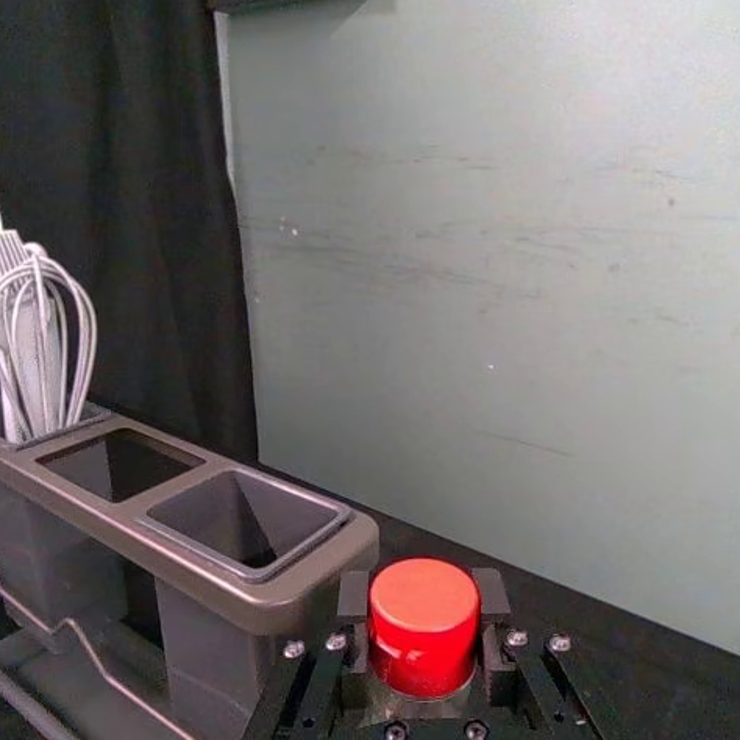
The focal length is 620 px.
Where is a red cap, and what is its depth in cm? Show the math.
Location: (422, 600)
Edge pixels: (423, 559), (423, 697)
Apparent size = 697 - 559 = 138 px
Actual size ≈ 2.8 cm
Depth = focal length * actual size / apparent size = 620 * 2.8 / 138 = 12.6 cm
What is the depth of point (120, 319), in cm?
91.5
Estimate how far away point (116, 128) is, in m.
0.828
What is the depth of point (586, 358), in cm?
68.7
